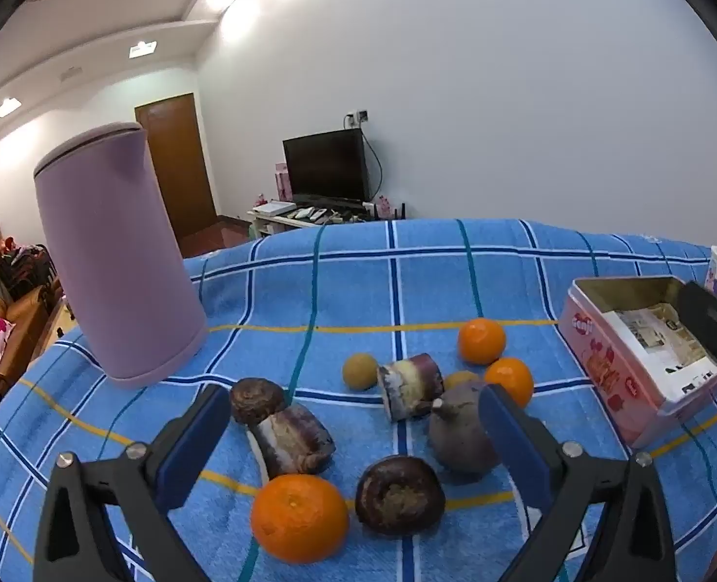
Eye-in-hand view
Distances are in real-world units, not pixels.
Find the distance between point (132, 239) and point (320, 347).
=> 18.7 cm
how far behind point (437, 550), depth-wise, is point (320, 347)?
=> 15.0 cm
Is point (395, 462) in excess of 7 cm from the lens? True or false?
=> true
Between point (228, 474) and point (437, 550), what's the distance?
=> 12.7 cm
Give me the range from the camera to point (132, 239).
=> 18.9 cm
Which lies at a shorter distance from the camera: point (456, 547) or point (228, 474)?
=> point (456, 547)
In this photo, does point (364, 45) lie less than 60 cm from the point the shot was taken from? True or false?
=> false
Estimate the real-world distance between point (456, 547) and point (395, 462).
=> 5.9 cm
